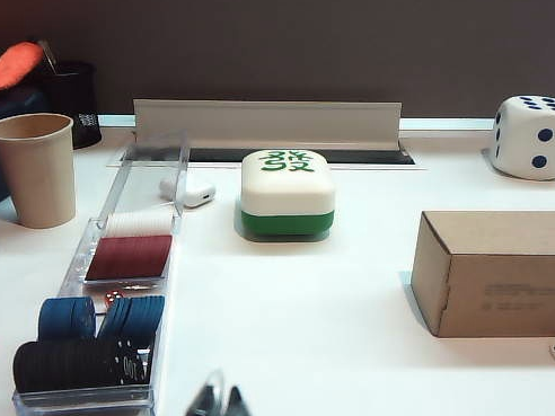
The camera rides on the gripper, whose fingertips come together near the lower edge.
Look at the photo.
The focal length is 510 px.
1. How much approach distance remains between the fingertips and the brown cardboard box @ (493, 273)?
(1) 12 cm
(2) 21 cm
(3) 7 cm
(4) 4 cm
2
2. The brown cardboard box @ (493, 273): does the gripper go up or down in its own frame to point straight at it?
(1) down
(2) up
1
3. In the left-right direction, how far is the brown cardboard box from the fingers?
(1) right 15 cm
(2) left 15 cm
1
